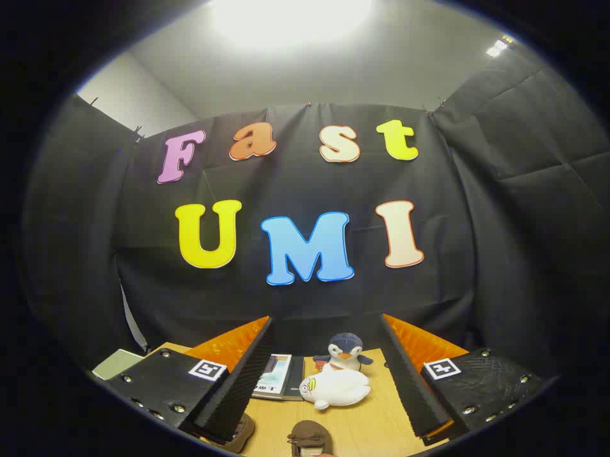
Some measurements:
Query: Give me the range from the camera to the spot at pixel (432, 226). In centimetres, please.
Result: 69.9
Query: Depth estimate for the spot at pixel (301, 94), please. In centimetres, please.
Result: 178.7
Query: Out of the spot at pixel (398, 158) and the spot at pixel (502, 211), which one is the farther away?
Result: spot at pixel (398, 158)
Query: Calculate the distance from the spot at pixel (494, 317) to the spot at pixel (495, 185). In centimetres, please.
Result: 54.1
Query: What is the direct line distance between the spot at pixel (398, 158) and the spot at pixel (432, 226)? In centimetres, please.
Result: 36.2
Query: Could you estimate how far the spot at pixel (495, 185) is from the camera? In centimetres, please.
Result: 48.7
